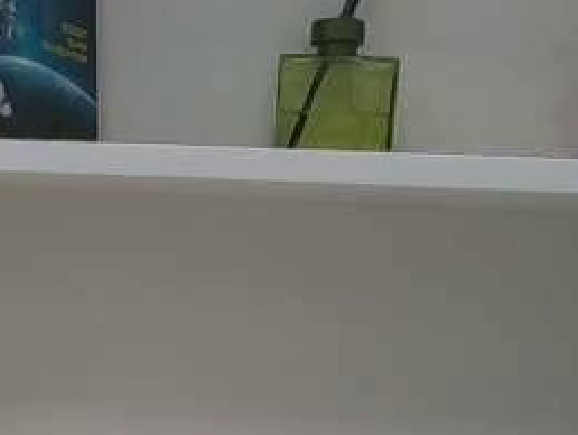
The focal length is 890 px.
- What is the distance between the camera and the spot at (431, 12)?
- 76.1 cm
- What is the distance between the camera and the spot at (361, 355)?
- 74.9 cm
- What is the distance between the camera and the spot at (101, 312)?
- 73.1 cm
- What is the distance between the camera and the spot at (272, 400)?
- 74.2 cm
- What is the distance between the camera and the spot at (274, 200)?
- 73.4 cm
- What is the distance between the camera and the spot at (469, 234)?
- 75.7 cm
